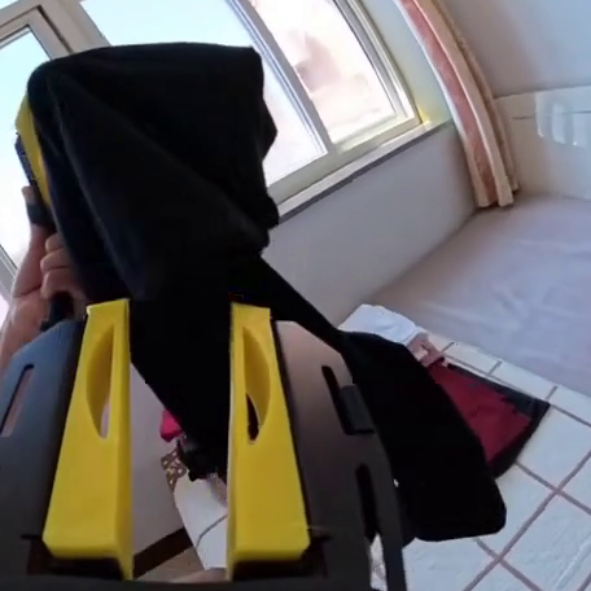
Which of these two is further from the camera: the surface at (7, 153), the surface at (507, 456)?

surface at (7, 153)

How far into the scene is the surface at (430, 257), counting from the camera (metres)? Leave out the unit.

1.90

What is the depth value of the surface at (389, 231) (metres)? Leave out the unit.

1.78

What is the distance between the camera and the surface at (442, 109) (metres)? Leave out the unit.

2.07

